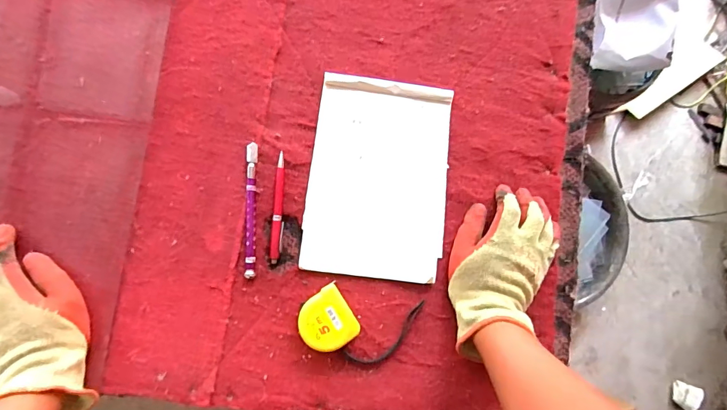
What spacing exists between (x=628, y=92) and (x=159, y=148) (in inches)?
47.43

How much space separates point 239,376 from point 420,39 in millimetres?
506

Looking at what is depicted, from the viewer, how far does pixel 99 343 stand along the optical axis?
1.551ft

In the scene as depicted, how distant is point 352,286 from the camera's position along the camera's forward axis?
518mm

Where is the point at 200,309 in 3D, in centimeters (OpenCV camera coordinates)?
(-20.0, 12.9, 49.0)

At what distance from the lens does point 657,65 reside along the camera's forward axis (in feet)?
3.293

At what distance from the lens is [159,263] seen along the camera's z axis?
0.492m

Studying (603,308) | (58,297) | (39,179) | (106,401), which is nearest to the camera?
(58,297)

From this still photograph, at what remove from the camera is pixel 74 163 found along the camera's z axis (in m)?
0.495

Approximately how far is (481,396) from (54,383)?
47.7 cm

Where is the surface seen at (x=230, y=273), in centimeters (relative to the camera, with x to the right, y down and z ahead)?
(-16.6, 8.5, 49.8)

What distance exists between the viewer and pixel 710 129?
1614mm

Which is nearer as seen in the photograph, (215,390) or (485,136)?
(215,390)

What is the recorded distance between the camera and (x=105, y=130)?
1.653ft

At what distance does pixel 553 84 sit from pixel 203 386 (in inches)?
24.39

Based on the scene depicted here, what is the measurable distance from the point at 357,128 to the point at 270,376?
0.332 meters

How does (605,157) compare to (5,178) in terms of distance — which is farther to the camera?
(605,157)

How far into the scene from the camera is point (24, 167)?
0.491 meters

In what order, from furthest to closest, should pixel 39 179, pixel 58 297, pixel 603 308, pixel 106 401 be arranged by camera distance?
1. pixel 603 308
2. pixel 106 401
3. pixel 39 179
4. pixel 58 297

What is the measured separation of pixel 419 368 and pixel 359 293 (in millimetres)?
123

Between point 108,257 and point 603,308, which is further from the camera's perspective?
point 603,308

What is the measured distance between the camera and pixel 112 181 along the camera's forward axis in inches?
19.52

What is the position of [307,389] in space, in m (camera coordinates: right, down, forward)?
(-0.069, 0.227, 0.491)
